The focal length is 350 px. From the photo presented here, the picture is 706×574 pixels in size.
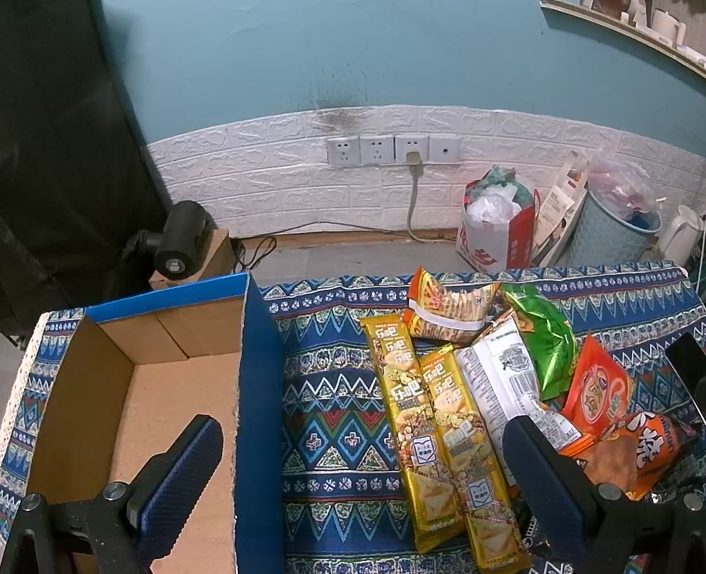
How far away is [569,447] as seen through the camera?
0.726 feet

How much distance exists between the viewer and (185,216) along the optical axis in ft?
2.936

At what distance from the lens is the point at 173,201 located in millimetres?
954

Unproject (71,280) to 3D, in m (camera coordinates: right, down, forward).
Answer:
(-0.625, -0.032, 0.581)

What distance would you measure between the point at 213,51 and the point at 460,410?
86.9 centimetres

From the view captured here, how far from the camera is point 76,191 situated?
22.34 inches

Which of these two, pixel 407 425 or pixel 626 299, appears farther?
pixel 626 299

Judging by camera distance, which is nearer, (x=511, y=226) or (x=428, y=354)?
(x=428, y=354)

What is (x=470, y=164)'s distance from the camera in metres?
0.844

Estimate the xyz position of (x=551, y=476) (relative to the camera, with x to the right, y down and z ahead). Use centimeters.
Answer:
(5.0, 4.6, 6.6)

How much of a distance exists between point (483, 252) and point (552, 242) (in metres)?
0.244

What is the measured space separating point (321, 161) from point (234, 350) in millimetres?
641

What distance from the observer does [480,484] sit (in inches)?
9.18

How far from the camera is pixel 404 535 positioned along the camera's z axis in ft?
0.762

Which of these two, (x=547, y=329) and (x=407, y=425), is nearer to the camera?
(x=407, y=425)

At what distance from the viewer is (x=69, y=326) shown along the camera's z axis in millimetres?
429

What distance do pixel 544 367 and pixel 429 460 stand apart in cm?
14.9
